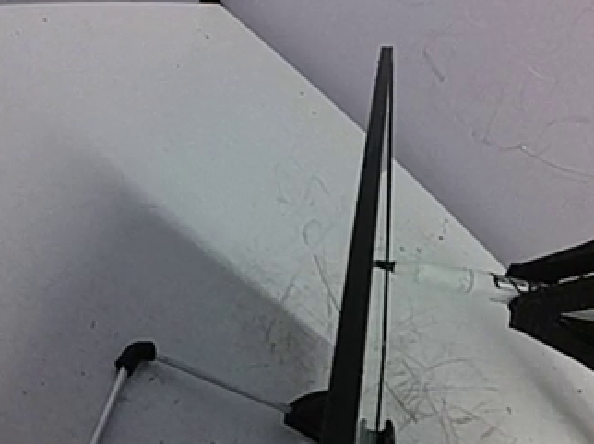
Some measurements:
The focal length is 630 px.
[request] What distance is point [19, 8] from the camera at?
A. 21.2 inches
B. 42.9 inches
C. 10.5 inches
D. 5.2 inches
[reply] A.
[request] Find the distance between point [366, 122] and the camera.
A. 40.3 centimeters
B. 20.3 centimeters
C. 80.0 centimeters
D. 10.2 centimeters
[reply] C.
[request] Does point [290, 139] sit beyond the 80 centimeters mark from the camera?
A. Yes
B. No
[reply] B.
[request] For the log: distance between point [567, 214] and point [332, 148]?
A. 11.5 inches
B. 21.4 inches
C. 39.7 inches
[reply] A.
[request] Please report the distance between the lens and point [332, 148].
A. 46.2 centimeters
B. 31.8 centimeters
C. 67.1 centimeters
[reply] C.
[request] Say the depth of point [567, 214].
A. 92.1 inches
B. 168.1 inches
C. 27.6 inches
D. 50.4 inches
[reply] C.
